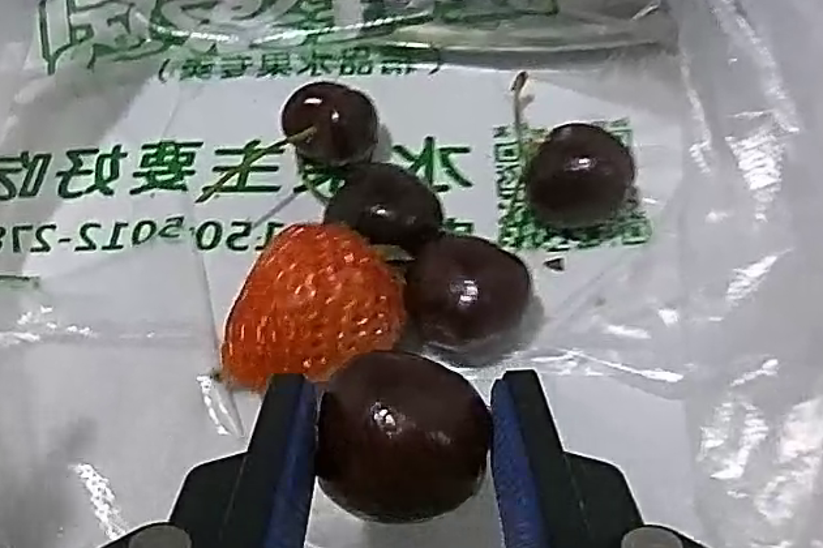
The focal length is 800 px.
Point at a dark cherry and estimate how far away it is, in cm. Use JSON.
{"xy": [401, 427], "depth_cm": 11.2}
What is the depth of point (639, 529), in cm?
7.9
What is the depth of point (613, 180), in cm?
19.3
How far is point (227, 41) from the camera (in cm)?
25.5
